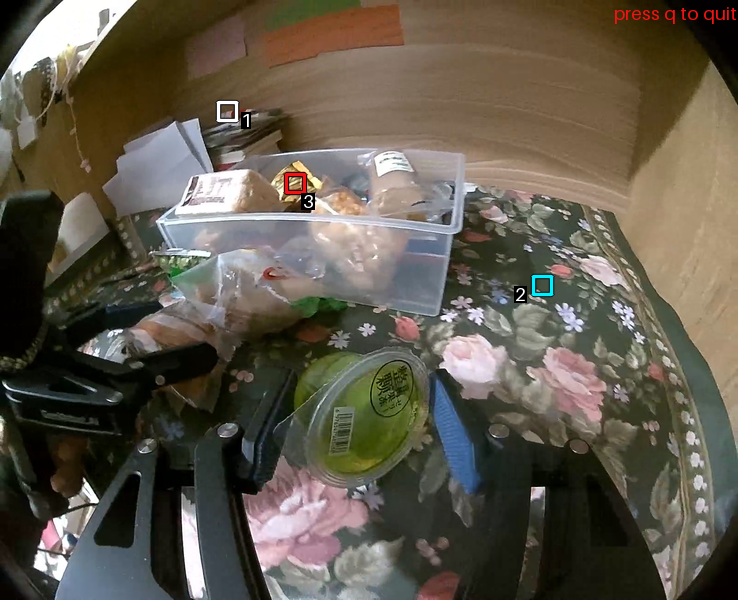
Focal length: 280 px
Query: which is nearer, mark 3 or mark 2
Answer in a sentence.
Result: Mark 2 is closest.
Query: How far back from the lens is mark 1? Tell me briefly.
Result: Close to 35.3 cm.
